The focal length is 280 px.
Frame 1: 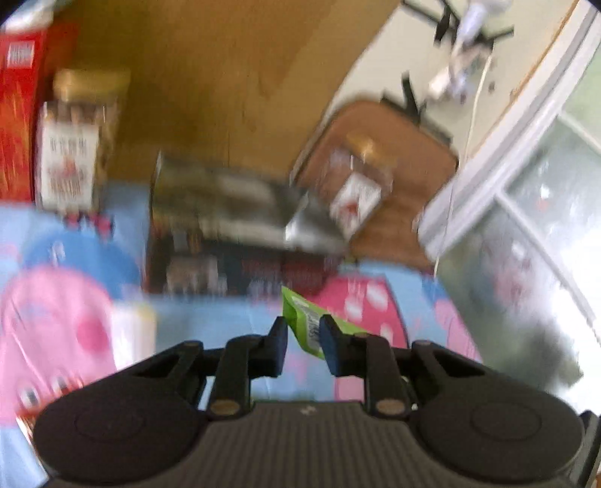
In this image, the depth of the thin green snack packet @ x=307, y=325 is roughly 149 millimetres.
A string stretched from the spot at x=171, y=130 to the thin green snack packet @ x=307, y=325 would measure 341 millimetres.
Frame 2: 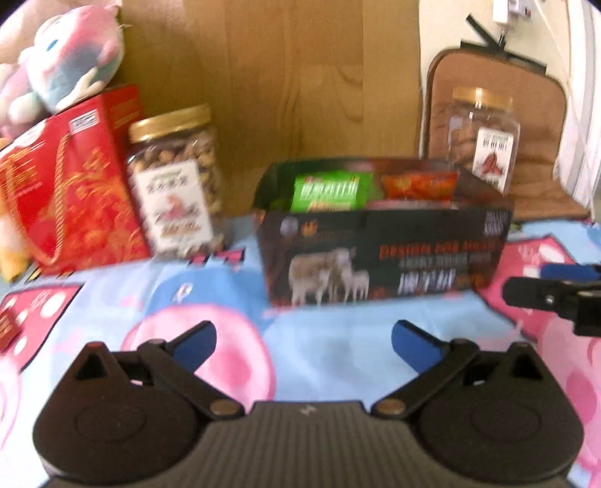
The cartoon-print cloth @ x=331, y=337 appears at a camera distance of 188 millimetres.
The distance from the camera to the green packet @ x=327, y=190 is 228 millimetres.
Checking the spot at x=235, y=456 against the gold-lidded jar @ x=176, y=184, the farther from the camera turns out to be the gold-lidded jar @ x=176, y=184.
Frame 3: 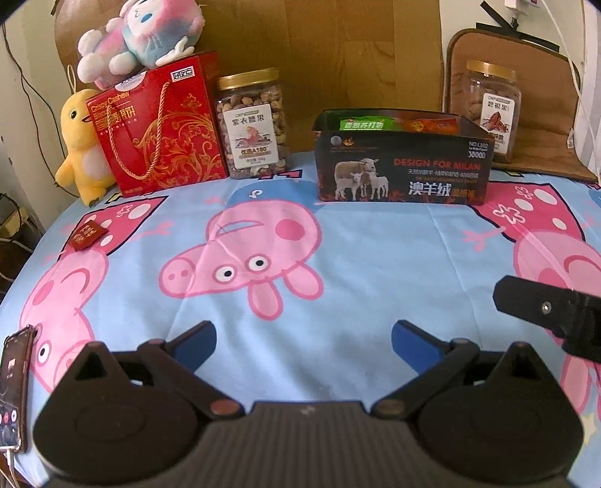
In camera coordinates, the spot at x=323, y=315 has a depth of 200 millimetres.
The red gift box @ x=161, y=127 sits 346 millimetres from the camera.
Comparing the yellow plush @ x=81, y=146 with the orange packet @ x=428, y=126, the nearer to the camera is the orange packet.
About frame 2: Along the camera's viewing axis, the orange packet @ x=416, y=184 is 241 millimetres out.
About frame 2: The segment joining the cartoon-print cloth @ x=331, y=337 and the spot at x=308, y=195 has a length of 116 millimetres.
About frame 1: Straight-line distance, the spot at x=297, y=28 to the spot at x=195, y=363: 391 millimetres.
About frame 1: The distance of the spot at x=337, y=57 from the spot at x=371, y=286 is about 347 millimetres.
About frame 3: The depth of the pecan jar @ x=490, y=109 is 321 millimetres.
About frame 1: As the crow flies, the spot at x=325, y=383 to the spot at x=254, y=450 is 227 millimetres.
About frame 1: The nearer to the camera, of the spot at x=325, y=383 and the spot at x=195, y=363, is the spot at x=195, y=363.
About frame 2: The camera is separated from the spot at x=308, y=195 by 231 millimetres.
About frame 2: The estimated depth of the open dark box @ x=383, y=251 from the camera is 187 millimetres.
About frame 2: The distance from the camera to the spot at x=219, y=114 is 335 millimetres.
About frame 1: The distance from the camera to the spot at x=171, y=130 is 345 millimetres.
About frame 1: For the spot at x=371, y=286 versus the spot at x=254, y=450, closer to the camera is the spot at x=254, y=450.
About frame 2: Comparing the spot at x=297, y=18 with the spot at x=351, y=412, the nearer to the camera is the spot at x=351, y=412.
